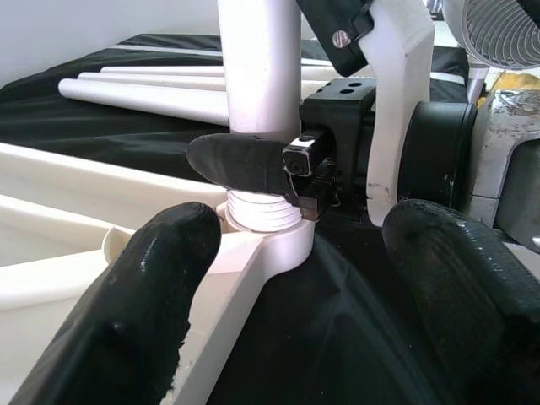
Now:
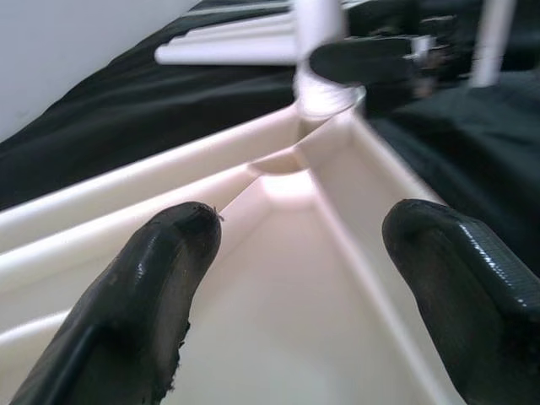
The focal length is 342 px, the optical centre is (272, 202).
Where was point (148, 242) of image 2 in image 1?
on the gripper
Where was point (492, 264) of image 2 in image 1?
on the gripper
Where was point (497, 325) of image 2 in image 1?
on the gripper
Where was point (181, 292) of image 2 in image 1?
on the gripper
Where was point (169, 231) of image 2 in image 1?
on the gripper
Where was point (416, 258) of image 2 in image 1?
on the gripper
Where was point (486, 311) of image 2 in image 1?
on the gripper
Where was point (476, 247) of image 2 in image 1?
on the gripper
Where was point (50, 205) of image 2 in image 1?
out of view
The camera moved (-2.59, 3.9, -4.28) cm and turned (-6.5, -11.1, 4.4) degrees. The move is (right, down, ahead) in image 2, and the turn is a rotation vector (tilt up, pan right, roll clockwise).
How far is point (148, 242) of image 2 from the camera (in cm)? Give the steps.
Same point in image 1: it moves with the camera, so can't triangulate
Depth by eye ≈ 6.8 cm
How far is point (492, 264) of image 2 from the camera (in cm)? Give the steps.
Same point in image 1: it moves with the camera, so can't triangulate
Depth by eye ≈ 6.1 cm
